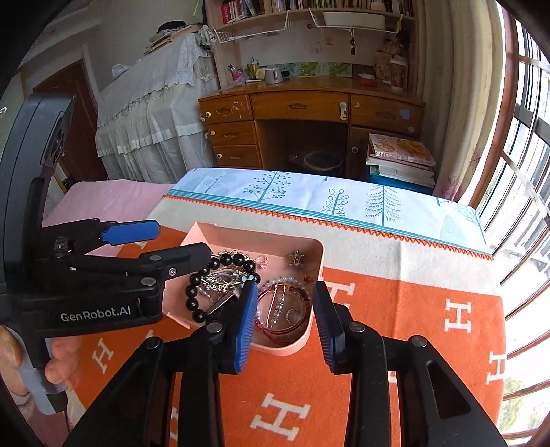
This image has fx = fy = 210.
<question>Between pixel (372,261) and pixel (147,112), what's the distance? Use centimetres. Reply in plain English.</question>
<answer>About 155.9 cm apart.</answer>
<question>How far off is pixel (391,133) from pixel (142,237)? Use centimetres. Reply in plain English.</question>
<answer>~102.0 cm</answer>
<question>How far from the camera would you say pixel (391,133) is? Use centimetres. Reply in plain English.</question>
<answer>80.5 cm from the camera.</answer>
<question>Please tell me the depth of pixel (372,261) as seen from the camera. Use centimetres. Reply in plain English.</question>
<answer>Maybe 25.9 cm.</answer>
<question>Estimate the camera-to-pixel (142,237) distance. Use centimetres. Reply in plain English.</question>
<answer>Estimated at 16.3 cm.</answer>
